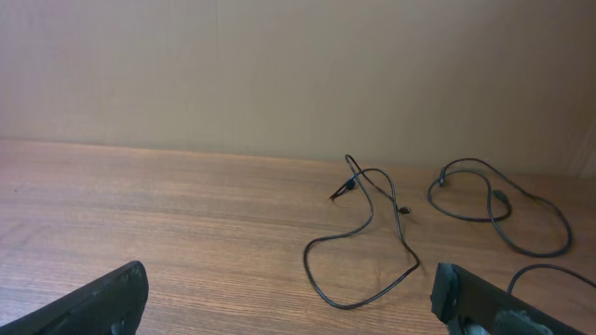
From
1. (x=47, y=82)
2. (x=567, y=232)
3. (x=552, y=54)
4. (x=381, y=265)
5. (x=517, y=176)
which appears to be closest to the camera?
(x=381, y=265)

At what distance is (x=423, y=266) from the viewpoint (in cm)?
36.0

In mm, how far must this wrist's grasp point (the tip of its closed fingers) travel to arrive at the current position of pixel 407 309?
263

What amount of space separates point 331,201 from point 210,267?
0.711ft

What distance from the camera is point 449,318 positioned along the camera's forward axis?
0.088 meters

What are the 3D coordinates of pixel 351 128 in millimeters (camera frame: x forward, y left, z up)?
(610, -114, 77)

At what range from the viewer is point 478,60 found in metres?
0.533

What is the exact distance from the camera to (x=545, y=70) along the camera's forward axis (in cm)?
52.9

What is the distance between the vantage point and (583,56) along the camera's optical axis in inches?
20.23

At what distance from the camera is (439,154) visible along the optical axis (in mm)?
615

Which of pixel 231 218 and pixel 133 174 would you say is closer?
pixel 231 218

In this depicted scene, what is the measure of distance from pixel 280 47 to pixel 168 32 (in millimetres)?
215

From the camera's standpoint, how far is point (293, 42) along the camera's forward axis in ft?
1.810

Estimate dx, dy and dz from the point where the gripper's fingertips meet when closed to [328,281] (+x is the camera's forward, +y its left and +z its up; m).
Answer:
(0.240, -0.037, -0.093)

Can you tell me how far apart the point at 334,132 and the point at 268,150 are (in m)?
0.145

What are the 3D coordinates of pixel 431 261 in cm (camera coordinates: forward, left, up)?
(36.8, -16.8, -11.5)

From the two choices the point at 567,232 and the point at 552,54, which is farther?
the point at 552,54

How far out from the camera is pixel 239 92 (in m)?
0.601

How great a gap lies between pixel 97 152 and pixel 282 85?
41.8 centimetres

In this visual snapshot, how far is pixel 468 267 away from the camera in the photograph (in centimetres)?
36.0

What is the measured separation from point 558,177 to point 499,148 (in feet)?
0.416

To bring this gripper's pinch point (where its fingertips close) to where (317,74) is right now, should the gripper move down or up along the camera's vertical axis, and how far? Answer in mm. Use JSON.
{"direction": "up", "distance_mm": 209}

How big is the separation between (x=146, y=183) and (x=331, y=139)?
0.358m

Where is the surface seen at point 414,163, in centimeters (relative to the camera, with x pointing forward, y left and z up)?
(62.8, -25.0, 0.8)

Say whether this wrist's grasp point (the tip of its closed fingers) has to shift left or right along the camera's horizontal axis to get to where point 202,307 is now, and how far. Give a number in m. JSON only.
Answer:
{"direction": "left", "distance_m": 0.092}

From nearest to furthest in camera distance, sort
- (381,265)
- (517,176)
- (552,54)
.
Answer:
(381,265) → (552,54) → (517,176)

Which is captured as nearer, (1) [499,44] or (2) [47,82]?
(1) [499,44]
